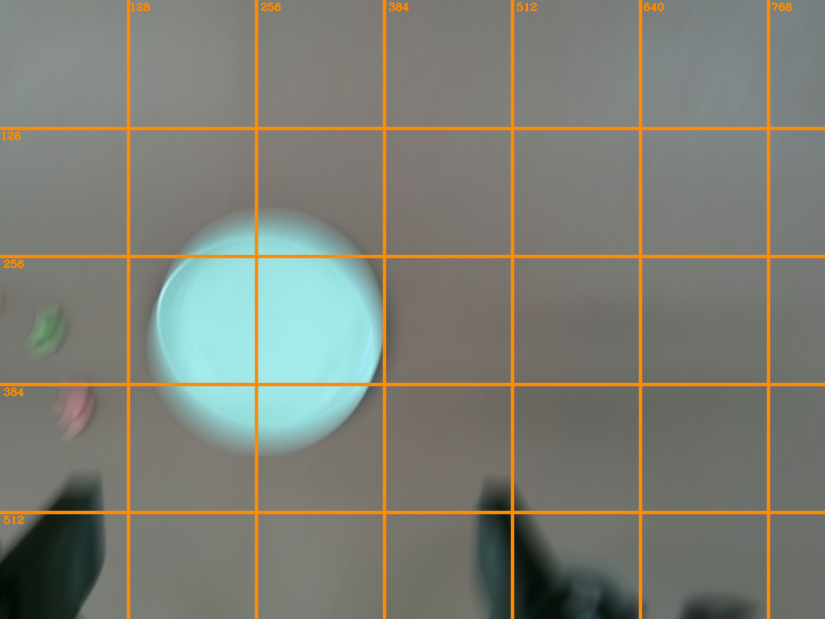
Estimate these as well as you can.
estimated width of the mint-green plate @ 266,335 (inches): 7.8
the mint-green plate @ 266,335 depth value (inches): 22.9
